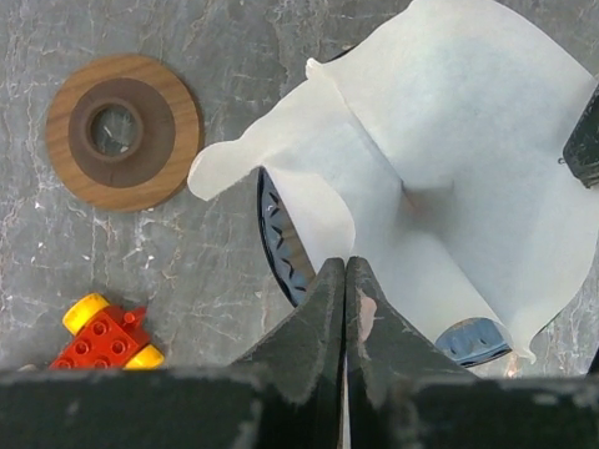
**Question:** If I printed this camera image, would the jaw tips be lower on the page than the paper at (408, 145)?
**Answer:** Yes.

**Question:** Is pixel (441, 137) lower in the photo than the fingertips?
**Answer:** No.

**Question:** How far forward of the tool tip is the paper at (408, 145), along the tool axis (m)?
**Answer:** 0.043 m.

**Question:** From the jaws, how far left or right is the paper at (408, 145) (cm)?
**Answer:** 2.0 cm to the right.

